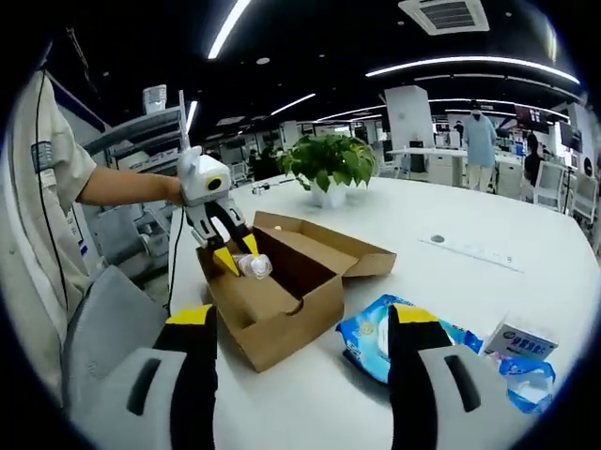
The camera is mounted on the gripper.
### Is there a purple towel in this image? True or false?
false

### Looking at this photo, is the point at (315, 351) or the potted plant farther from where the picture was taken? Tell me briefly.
I think the potted plant.

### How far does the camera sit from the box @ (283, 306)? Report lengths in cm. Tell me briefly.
About 32.3 cm.

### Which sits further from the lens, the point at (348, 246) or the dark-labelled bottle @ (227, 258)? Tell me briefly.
This photo doesn't show any dark-labelled bottle.

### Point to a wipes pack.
(374, 339)

